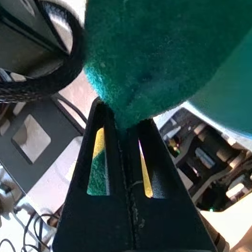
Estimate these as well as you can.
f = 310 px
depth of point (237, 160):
105.7 cm
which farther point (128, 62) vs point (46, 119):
Point (46, 119)
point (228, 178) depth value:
111.0 cm
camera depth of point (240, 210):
105.3 cm
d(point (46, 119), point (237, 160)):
79.1 cm
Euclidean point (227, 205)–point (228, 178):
9.2 cm
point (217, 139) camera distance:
104.5 cm
